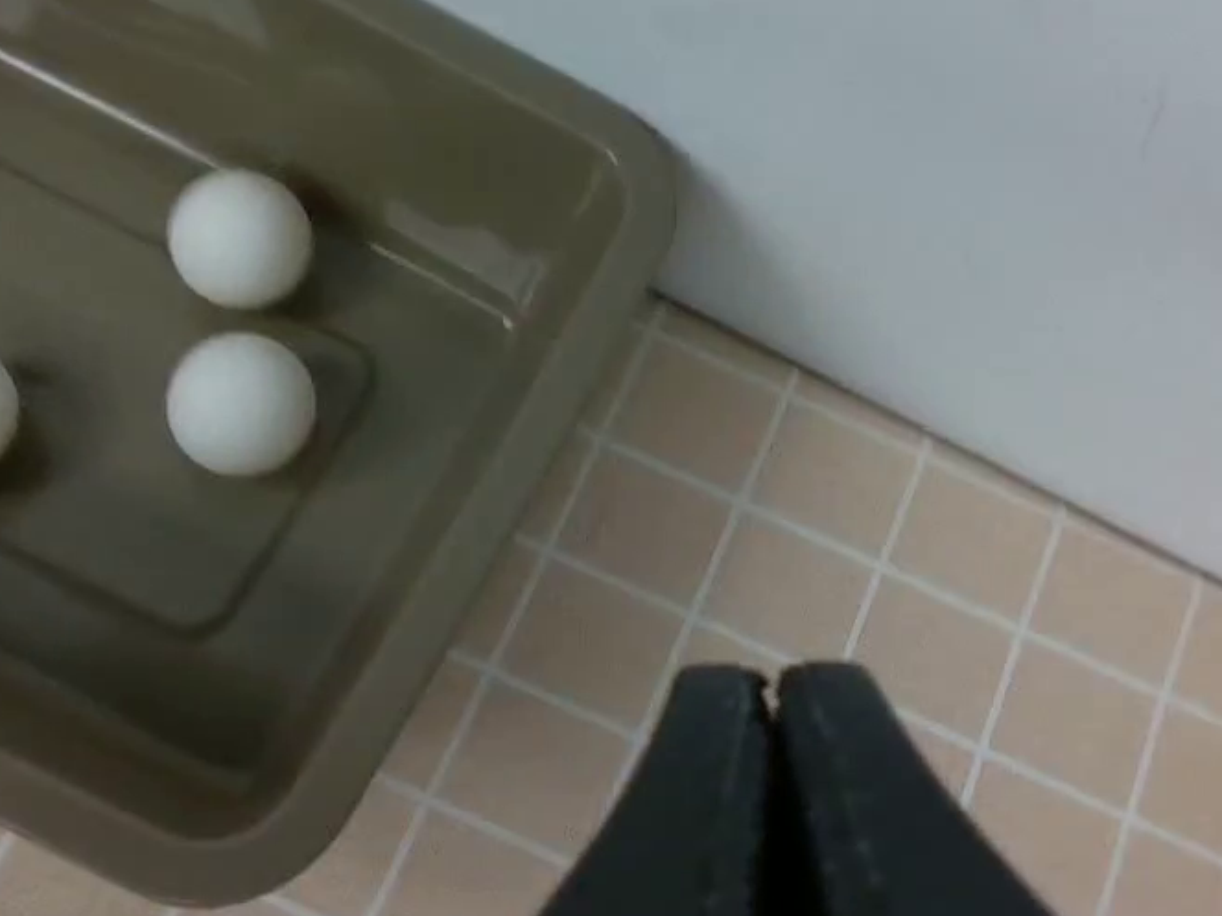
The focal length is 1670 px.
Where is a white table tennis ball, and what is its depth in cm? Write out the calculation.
Pixel: (242, 404)
Edges: (166, 404), (316, 404)
Size in the image = 316 - 166 = 150 px
Real size ≈ 3.9 cm
Depth = focal length * real size / size in the image = 1670 * 3.9 / 150 = 43.4 cm
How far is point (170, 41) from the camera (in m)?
0.494
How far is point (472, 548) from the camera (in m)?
0.401
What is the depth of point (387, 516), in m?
0.485
